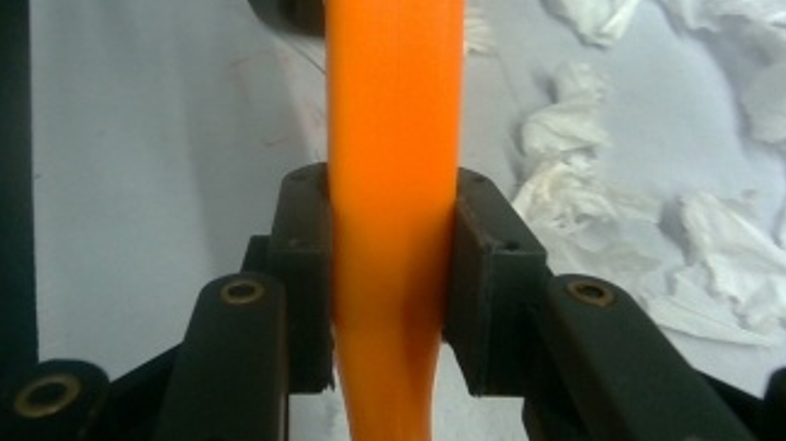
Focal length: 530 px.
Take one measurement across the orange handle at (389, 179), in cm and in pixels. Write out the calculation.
Physical size: about 2.1 cm
Endpoints: (331, 179), (454, 179)
Apparent size = 454 - 331 = 123 px
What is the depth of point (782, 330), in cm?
18.6
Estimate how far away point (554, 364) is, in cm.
6.9
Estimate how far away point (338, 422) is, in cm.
17.4
